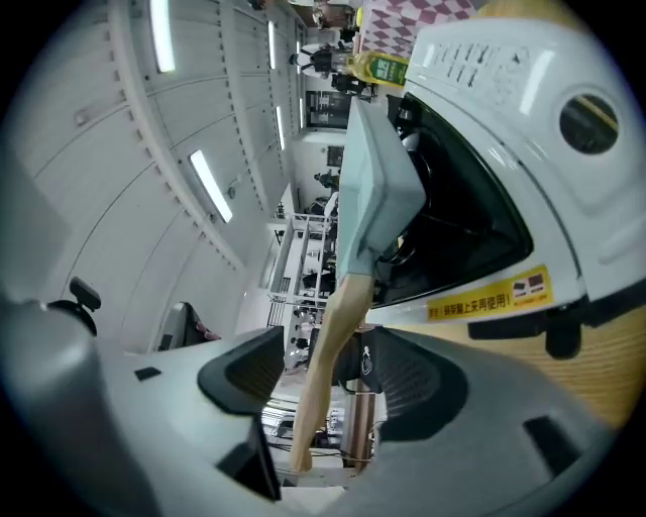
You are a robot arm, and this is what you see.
Say how far the surface at (x=228, y=327) is from the surface at (x=216, y=252).
[1] 1.5 m [2] 3.2 m
1
Which is nearer in depth, the surface at (x=223, y=130) or the surface at (x=236, y=269)?
[1] the surface at (x=236, y=269) [2] the surface at (x=223, y=130)
2
Depth of the surface at (x=216, y=252) from the viewer?
[1] 3.6 m [2] 2.5 m [3] 1.7 m
2
the depth at the surface at (x=211, y=324)?
[1] 0.4 m [2] 1.2 m [3] 2.3 m [4] 0.7 m
3
The surface at (x=212, y=273) is how far from the surface at (x=223, y=127)?
[1] 0.3 m [2] 1.3 m [3] 0.6 m [4] 2.7 m
4
